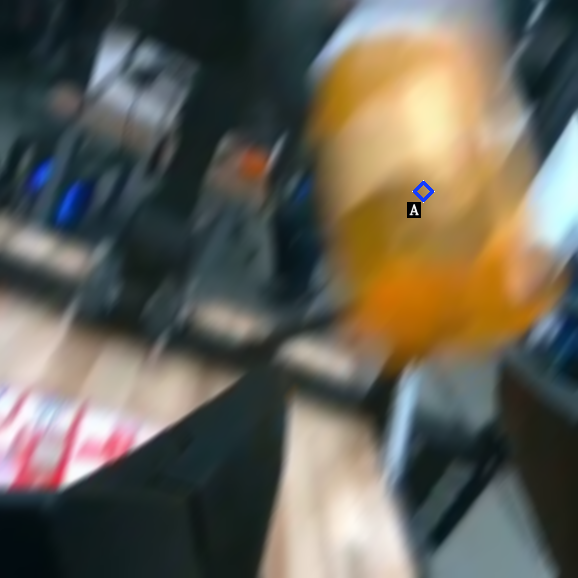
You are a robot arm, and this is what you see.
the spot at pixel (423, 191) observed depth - 0.107 meters.
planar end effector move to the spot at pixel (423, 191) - Right 0.004 meters / up 0.038 meters.
